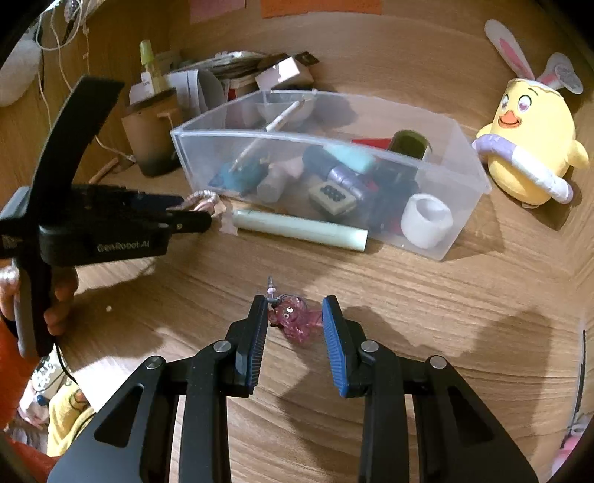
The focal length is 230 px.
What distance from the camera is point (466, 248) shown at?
0.516ft

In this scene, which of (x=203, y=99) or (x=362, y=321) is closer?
(x=362, y=321)

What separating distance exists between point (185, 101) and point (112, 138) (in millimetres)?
215

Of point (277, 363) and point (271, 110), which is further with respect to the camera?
point (271, 110)

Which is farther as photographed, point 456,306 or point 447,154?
point 447,154

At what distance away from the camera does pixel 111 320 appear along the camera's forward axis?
13.5 cm

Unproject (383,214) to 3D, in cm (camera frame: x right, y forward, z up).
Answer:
(6.3, 15.0, 2.2)

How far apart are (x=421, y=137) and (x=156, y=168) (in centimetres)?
32.5

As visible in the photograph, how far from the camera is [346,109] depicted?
0.780ft

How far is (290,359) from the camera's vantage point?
0.118m

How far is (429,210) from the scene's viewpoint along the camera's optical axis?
0.417 feet

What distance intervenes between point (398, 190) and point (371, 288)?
0.216ft

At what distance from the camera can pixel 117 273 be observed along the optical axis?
0.548ft

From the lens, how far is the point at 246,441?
0.281 ft

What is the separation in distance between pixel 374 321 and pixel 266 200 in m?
0.134

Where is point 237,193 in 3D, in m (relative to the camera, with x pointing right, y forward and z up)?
(-0.053, 0.209, 0.051)

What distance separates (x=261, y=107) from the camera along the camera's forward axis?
10.82 inches

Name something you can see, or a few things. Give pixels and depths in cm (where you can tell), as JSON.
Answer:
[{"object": "bin", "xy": [460, 208], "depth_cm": 11.3}, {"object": "green tube", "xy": [297, 227], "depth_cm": 16.9}, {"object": "tabletop", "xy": [446, 297], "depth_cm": 13.2}, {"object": "small translucent pink charm", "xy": [293, 321], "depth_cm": 12.5}, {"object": "bracelet", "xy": [202, 199]}]
